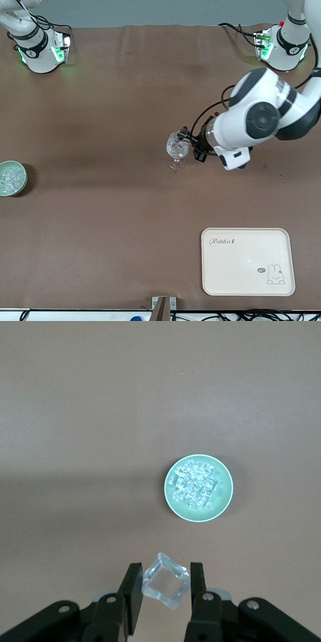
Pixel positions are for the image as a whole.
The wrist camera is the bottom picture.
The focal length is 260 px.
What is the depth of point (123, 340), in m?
0.514
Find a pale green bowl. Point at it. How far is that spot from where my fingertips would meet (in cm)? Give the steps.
Where the fingertips would meet: pixel (165, 576), depth ≈ 16.4 cm
Pale green bowl: pixel (228, 498), depth ≈ 51.1 cm
Ahead = object depth - fingertip depth = 51.1 - 16.4 = 34.7 cm
Right of the fingertips ≈ 10.2 cm
Down from the fingertips ≈ -2.8 cm
Distance = √(ahead² + right² + down²) = √(34.7² + 10.2² + (-2.8)²) = 36.3 cm
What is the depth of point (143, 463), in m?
0.552
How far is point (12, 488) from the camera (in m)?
0.558
